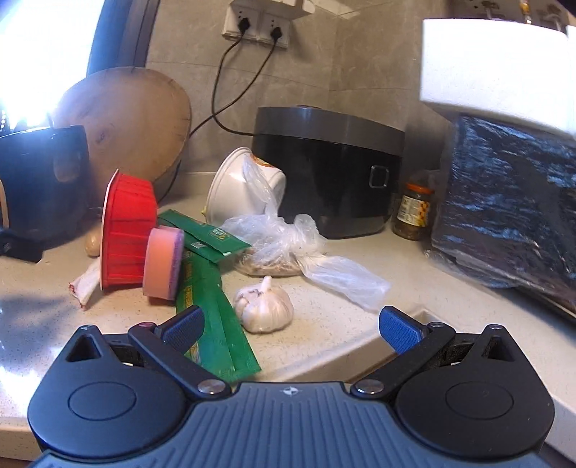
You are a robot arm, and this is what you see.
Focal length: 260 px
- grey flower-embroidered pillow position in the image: Not visible
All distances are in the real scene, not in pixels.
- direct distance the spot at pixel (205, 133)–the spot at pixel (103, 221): 50.7cm
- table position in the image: (324, 324)
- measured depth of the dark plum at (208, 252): Not in this picture
